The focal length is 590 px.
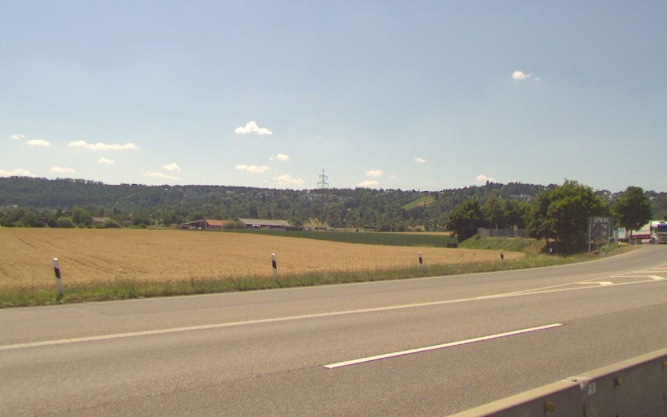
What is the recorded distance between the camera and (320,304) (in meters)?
13.7

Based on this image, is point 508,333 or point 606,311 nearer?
point 508,333

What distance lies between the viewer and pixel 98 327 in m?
9.65

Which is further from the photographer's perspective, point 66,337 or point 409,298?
point 409,298

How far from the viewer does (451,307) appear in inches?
530

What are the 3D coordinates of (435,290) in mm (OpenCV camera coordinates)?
(3037, 2363, 17673)

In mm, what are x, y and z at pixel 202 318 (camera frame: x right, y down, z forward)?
(-2472, 2002, 10866)

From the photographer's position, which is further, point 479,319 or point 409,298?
point 409,298

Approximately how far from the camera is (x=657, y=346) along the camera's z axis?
8635 mm

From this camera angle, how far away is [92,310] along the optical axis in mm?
12093

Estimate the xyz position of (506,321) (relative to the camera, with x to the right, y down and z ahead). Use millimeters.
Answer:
(3169, 2024, 10964)

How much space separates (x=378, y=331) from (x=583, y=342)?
309 cm

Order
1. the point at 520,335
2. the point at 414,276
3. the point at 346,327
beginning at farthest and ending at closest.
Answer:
1. the point at 414,276
2. the point at 346,327
3. the point at 520,335

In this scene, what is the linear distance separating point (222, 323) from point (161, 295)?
543 cm

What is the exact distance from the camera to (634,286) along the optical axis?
770 inches

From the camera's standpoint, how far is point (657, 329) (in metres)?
10.3

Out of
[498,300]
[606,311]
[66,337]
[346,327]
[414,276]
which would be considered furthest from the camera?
[414,276]

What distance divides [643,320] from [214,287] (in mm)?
10960

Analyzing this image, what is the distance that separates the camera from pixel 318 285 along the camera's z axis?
19.3 meters

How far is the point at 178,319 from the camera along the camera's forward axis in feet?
35.1

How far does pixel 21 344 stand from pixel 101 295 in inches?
261

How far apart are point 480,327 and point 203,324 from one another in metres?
4.82

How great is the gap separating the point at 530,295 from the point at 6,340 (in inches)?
514
